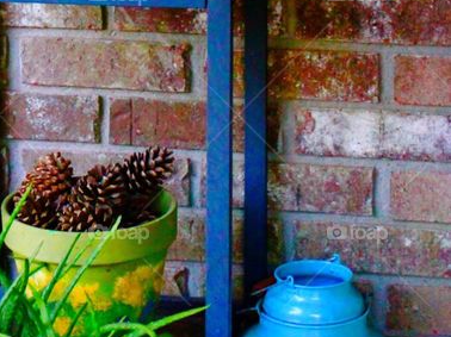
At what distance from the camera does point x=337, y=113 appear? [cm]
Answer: I'd say 261.7 cm.
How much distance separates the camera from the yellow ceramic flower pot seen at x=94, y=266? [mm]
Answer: About 2446 mm.
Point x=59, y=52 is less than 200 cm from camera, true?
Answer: No
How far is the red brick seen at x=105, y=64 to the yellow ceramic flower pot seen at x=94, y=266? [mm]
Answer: Best guess: 310 mm.
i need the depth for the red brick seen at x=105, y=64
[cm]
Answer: I'd estimate 268.1 cm.
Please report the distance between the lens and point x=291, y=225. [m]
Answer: 2.649 m.
